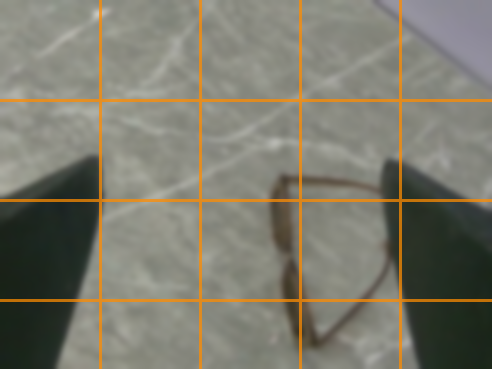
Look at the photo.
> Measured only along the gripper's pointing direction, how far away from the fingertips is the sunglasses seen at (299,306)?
5.3 cm or so.
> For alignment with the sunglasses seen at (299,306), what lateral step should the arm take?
Maybe 4.0 cm right.
